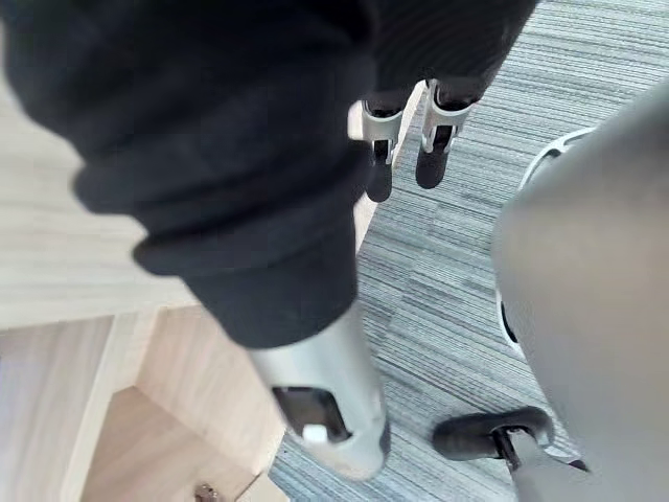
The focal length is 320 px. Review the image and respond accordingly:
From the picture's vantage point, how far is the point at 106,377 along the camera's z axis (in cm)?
23.0

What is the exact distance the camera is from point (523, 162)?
544 millimetres

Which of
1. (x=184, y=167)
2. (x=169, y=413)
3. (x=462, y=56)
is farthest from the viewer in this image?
(x=169, y=413)

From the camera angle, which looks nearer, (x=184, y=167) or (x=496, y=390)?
(x=184, y=167)

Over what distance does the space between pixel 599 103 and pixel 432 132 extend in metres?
0.551

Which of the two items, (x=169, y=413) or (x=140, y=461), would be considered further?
(x=169, y=413)

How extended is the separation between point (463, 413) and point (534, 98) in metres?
0.554

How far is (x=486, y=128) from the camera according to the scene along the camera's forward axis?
0.565 metres

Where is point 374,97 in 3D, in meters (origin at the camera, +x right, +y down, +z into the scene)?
(0.021, -0.069, 0.132)

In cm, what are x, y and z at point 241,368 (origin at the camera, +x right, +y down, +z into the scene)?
(-16.5, 21.0, 63.1)

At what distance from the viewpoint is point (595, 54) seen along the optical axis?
50.1cm

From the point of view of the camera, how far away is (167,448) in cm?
57.7

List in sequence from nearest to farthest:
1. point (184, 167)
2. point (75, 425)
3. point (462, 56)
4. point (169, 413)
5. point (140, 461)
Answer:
point (184, 167) → point (462, 56) → point (75, 425) → point (140, 461) → point (169, 413)

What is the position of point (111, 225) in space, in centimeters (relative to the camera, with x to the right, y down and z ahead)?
(-11.7, -2.1, 17.4)

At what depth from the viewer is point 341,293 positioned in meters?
0.060

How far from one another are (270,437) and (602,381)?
0.621m

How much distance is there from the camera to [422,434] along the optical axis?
1.898 feet

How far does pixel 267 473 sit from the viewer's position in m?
0.630

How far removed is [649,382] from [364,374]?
0.110m

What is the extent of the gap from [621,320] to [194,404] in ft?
2.359

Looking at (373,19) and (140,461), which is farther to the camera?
(140,461)

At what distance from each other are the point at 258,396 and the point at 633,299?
61.5cm

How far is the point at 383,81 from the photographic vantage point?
2.55 inches
